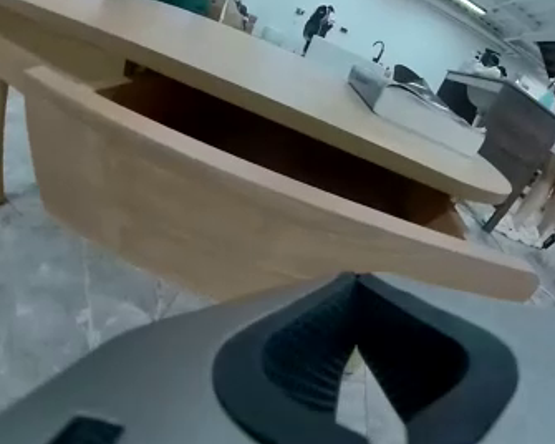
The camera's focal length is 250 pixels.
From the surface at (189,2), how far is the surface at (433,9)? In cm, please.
approx. 414.3cm
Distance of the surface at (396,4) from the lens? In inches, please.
approx. 120.2in
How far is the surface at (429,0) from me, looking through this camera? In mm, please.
approx. 2784mm
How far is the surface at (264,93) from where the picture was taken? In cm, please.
approx. 17.7cm
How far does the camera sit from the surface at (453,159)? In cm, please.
approx. 22.8cm
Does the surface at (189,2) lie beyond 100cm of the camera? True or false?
true
